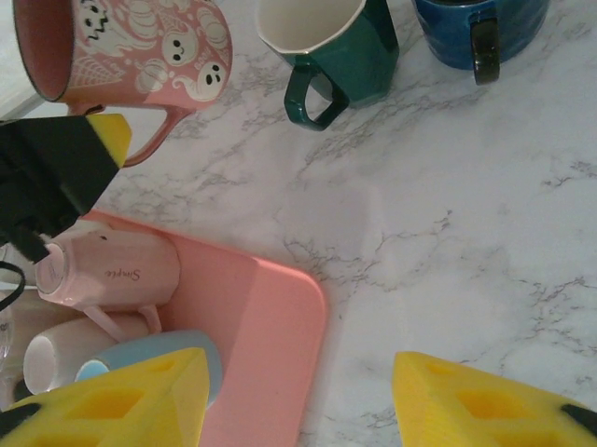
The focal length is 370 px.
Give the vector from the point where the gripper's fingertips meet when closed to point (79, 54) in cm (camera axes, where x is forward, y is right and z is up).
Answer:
(10.2, -11.8, 12.9)

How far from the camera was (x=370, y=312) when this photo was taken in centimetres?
29.7

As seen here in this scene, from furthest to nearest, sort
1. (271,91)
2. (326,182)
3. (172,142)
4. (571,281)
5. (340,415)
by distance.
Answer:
(172,142)
(271,91)
(326,182)
(340,415)
(571,281)

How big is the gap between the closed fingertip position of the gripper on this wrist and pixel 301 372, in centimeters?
23.8

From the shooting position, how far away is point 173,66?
0.769 feet

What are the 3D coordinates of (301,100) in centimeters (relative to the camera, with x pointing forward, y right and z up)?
(24.2, 0.2, 8.4)

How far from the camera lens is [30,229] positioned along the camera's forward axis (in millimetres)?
189

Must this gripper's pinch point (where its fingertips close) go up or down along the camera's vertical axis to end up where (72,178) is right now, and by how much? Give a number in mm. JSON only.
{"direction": "up", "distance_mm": 64}

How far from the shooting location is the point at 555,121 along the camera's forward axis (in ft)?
0.840

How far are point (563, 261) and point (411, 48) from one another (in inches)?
8.10

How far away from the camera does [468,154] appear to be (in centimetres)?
28.0

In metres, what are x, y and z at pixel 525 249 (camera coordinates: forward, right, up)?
(0.253, 0.158, -0.016)

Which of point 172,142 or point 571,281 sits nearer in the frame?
point 571,281

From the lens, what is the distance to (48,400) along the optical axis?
0.212 ft

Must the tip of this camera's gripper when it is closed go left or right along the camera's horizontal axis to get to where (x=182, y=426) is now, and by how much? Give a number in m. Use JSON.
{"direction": "left", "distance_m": 0.025}

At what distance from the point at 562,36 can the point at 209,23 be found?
251mm

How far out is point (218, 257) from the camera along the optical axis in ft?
1.224

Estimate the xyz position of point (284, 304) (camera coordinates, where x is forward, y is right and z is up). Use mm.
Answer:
(330, -12, -71)

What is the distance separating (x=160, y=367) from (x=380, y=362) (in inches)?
9.46

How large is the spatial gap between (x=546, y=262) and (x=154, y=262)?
1.101 ft

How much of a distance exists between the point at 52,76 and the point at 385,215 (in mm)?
251

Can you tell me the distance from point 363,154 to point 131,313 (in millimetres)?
277

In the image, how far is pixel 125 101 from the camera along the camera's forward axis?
23.2 cm

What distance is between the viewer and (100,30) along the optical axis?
0.199m

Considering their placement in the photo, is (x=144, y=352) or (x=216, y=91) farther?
(x=144, y=352)

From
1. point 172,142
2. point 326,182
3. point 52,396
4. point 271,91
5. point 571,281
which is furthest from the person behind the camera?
point 172,142

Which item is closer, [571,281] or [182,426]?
[182,426]
